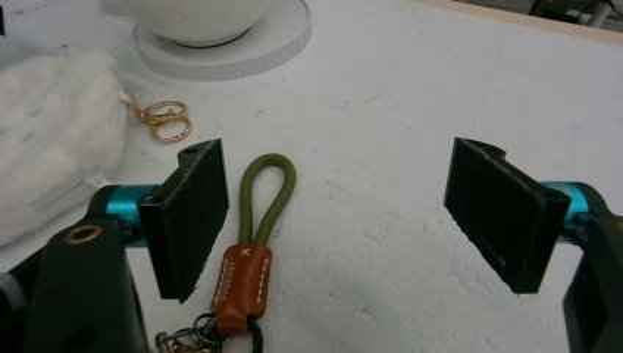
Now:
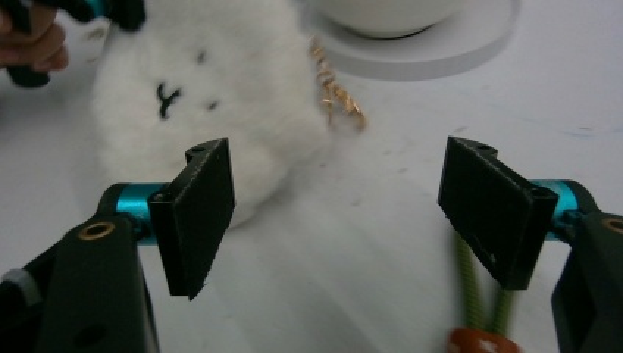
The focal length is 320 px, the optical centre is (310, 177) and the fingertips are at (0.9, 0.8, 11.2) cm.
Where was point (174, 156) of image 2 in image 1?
out of view
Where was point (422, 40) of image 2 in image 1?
[237, 45]
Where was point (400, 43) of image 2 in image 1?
[219, 49]
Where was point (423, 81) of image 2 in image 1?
[239, 79]
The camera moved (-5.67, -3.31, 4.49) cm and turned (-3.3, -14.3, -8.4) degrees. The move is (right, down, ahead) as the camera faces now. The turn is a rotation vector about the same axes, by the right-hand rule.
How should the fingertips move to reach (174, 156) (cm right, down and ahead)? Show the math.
Match in image 1: out of view, so can't triangulate
Depth ≈ 18.3 cm
Right of the camera = (x - centre x) * depth / focal length = (174 - 310) * 18.3 / 320 = -7.8 cm
Down from the camera = (y - centre y) * depth / focal length = (156 - 177) * 18.3 / 320 = -1.2 cm
Offset = (right, down, depth) - fingertips = (-7.8, -1.2, 18.3) - (0.9, 0.8, 11.2) = (-8.7, -2.0, 7.1) cm
Is that point where the fingertips would close? no
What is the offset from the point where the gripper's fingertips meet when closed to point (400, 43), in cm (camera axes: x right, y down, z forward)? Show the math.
Match in image 1: (219, 49)
Lens distortion: small
Without the rotation = (219, 49) rotated by (3.3, 14.3, 8.4) degrees = (320, 25)
Disparity in x = 320 - 400 = -80 px
Pixels from centre = 320 - 310 = 10 px
Depth = (focal length * move right - pixels from centre * move ahead) / disparity = (320 * (-5.67) - 10 * 4.49) / (-80) = (-1814.4 - 44.9) / (-80) = -1859.3 / (-80) = 23.2 cm
Right of the camera = (x - centre x) * depth / focal length = (400 - 310) * 23.2 / 320 = 6.5 cm
Down from the camera = (y - centre y) * depth / focal length = (43 - 177) * 23.2 / 320 = -9.7 cm
Offset = (right, down, depth) - fingertips = (6.5, -9.7, 23.2) - (0.9, 0.8, 11.2) = (5.6, -10.5, 12.0) cm
Is that point where the fingertips would close? no
